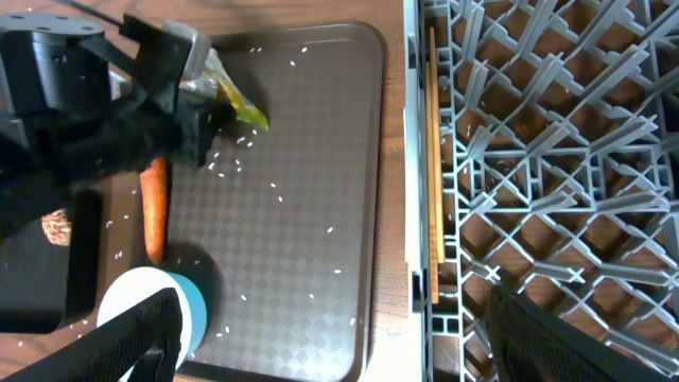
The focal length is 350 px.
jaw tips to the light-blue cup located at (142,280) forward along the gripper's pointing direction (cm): 22.3
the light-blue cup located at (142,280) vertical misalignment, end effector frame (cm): down 17.2
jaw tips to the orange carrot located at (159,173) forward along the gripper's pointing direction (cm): 31.4
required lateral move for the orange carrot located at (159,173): left
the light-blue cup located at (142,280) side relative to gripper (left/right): left
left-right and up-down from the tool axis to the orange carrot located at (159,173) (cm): left 21.7 / down 8.4
